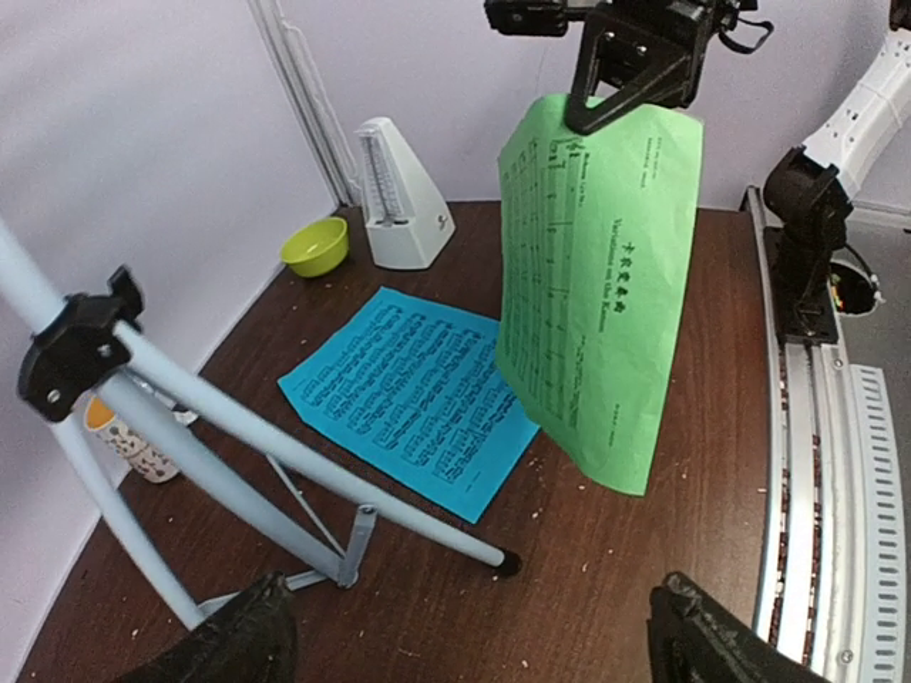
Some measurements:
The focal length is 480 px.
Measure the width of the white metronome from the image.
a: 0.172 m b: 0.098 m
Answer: b: 0.098 m
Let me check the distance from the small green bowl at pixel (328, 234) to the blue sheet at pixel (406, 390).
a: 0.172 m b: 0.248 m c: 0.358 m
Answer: c: 0.358 m
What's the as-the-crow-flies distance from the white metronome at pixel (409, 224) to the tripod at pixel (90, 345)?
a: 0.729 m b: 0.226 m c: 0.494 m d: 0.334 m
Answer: c: 0.494 m
